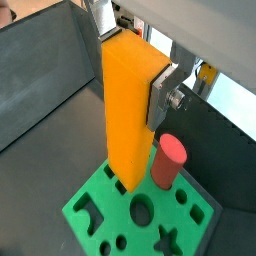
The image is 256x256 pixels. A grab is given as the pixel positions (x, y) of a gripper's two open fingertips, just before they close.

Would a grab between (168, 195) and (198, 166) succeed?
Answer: No

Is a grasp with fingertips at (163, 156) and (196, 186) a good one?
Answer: No

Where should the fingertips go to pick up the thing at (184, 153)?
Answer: [[149, 142], [191, 171]]

